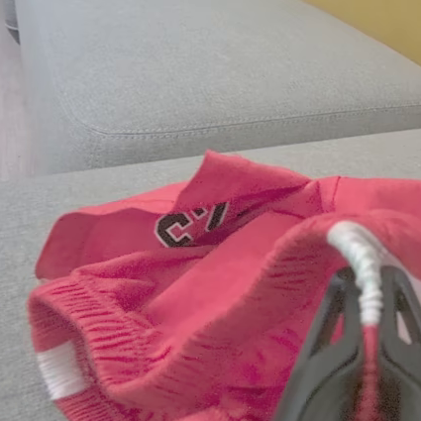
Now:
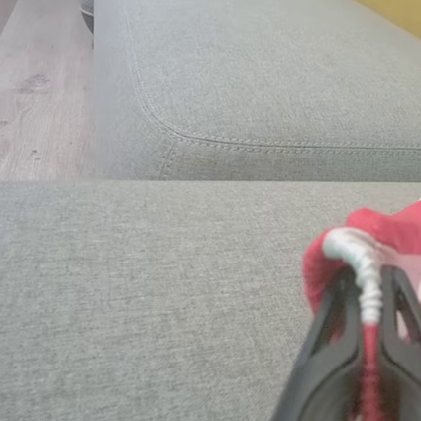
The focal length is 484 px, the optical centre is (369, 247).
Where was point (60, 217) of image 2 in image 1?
[9, 202]
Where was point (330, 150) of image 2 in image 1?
[232, 127]
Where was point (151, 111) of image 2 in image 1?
[76, 117]
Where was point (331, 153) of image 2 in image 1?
[233, 129]
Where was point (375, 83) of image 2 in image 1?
[270, 64]
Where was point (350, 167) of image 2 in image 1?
[252, 140]
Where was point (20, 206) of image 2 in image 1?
out of view
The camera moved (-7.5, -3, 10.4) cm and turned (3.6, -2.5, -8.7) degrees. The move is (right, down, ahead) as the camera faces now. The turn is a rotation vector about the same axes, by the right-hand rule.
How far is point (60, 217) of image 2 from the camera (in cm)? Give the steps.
Match in image 1: (9, 202)
Lens distortion: too large to triangulate
Depth by eye: about 20.7 cm
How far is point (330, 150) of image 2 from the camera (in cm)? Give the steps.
Match in image 1: (232, 127)
Lens distortion: small
With the camera's turn undone = (232, 127) rotated by (-3.6, 2.5, 8.7) degrees = (273, 143)
Disparity in x = 273 - 330 = -57 px
Pixels from centre = 273 - 369 = -96 px
Depth = (focal length * move right - pixels from centre * move ahead) / disparity = (484 * (-7.5) - (-96) * 10.4) / (-57) = (-3630 - (-998.4)) / (-57) = -2631.6 / (-57) = 46.2 cm
